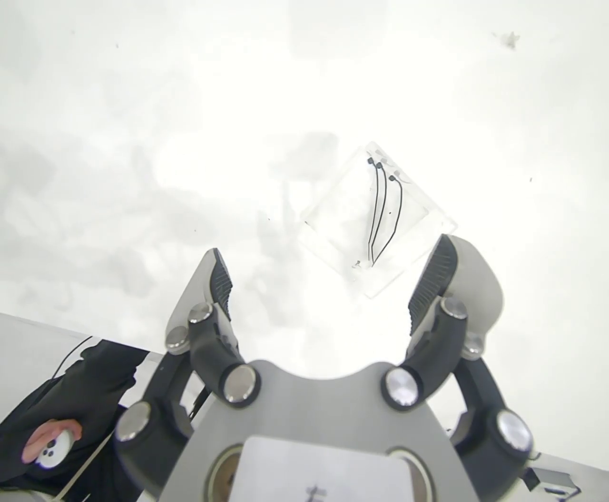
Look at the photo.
**Question:** Depth estimate for the point at (557, 383), please.
**Answer:** 10 inches.

**Question:** For this image, determine the depth of the point at (560, 468).
**Answer:** 52 inches.

**Question:** the point at (460, 251) vs the point at (551, 144), which is further away
**Answer:** The point at (551, 144).

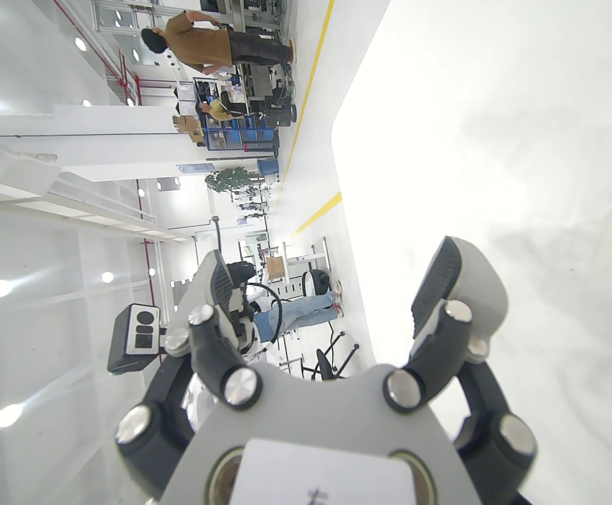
**Question:** Depth estimate for the point at (470, 31), please.
**Answer:** 7 inches.

**Question:** For this image, determine the depth of the point at (570, 133).
**Answer:** 6 inches.

**Question:** the point at (391, 88) vs the point at (297, 26), which is further away
**Answer:** The point at (297, 26).

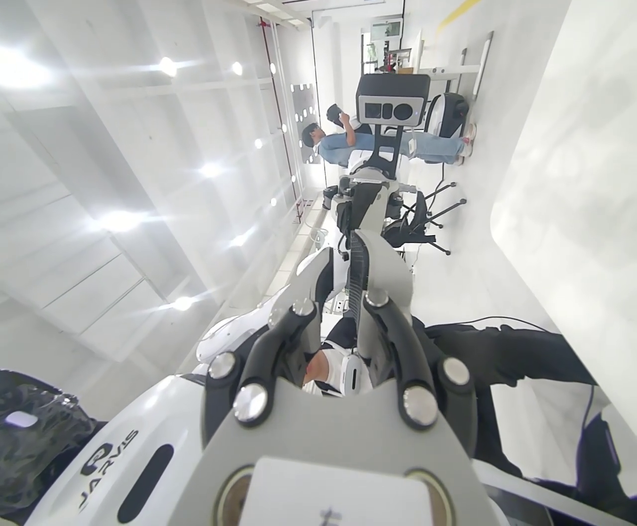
**Question:** Depth estimate for the point at (278, 51), please.
**Answer:** 199 inches.

**Question:** For this image, determine the depth of the point at (365, 340).
**Answer:** 3 inches.

**Question:** the point at (434, 236) vs the point at (589, 237), which is further away
**Answer:** The point at (434, 236).

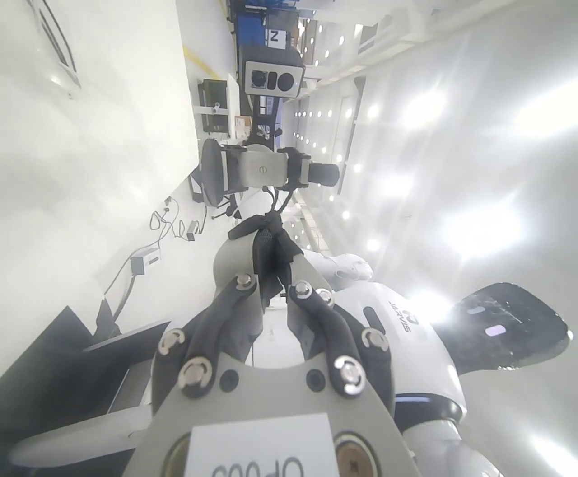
**Question:** Depth estimate for the point at (366, 191), please.
**Answer:** 203 inches.

**Question:** For this image, determine the depth of the point at (203, 234).
**Answer:** 116 inches.

**Question:** the point at (197, 242) vs the point at (102, 178), which is further away
**Answer:** The point at (197, 242).

